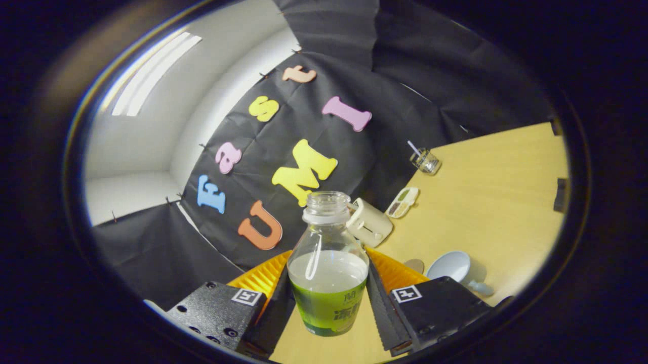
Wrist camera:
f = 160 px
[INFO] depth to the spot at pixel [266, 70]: 37.7 inches
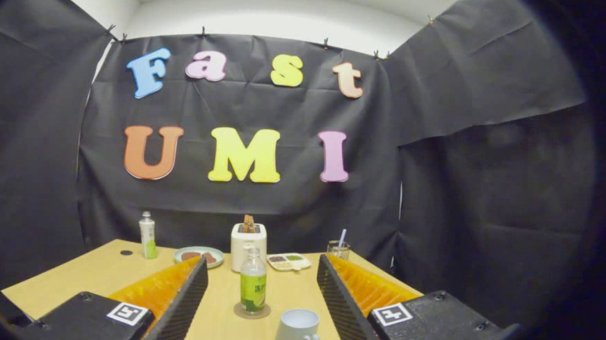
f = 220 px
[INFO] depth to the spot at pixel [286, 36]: 47.3 inches
